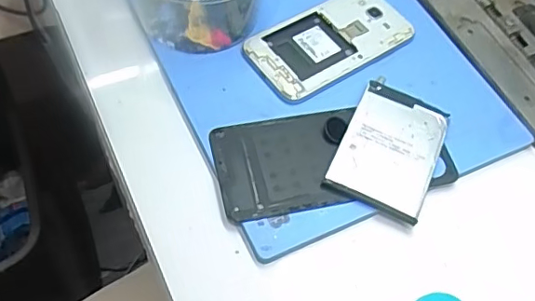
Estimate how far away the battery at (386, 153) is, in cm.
36.0
